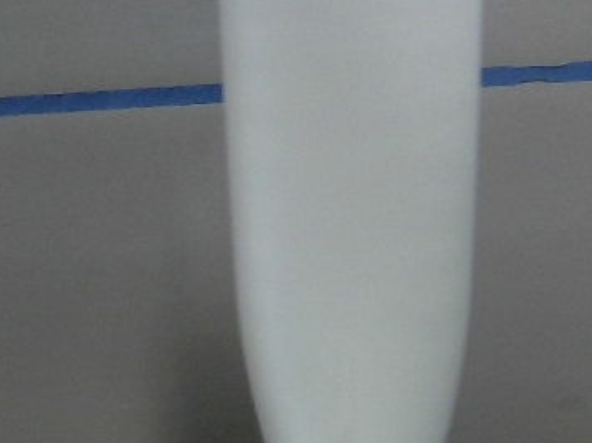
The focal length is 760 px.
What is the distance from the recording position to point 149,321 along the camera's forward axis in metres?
0.402

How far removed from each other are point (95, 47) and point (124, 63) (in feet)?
0.058

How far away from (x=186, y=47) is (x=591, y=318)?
0.256m

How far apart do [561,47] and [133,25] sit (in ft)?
0.731

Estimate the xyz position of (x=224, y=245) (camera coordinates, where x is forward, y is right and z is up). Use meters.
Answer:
(0.402, -0.038, -0.013)

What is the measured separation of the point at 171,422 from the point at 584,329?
0.735 feet

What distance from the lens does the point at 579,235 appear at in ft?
1.324

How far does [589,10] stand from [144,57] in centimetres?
23.2

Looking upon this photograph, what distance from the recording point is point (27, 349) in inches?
15.80

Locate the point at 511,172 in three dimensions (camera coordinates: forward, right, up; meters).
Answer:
(0.403, 0.113, 0.025)

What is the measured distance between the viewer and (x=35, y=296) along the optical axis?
0.401 m

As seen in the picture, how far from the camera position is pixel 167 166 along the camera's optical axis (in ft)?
1.319

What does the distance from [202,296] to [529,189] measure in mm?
181

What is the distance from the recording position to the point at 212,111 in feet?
1.319

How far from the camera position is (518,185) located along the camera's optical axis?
40.3 centimetres

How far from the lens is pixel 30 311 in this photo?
40.1 centimetres

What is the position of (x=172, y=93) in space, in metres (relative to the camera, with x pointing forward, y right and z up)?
(0.402, -0.064, 0.067)

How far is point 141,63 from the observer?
1.318 ft
